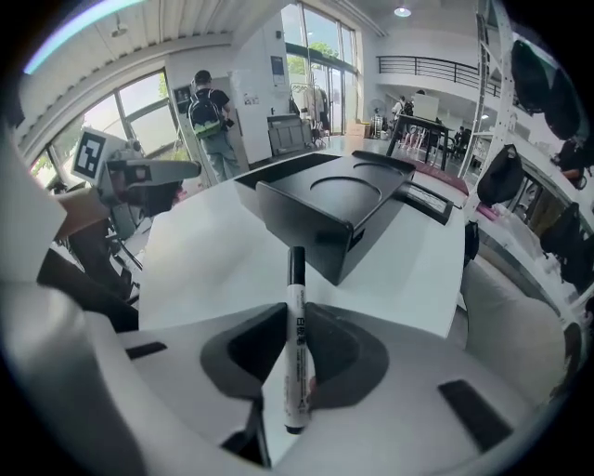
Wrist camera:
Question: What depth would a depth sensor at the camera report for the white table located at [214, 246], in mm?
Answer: The white table located at [214, 246] appears at a camera distance of 209 mm.

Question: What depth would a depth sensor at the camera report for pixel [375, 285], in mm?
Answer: Pixel [375, 285] appears at a camera distance of 139 mm.

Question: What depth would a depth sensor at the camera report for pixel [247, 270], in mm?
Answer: Pixel [247, 270] appears at a camera distance of 172 mm.

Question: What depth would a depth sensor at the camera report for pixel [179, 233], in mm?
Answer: Pixel [179, 233] appears at a camera distance of 248 mm.

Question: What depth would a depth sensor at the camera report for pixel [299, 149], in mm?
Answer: Pixel [299, 149] appears at a camera distance of 2833 mm.

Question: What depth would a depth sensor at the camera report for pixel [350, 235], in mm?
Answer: Pixel [350, 235] appears at a camera distance of 95 mm.

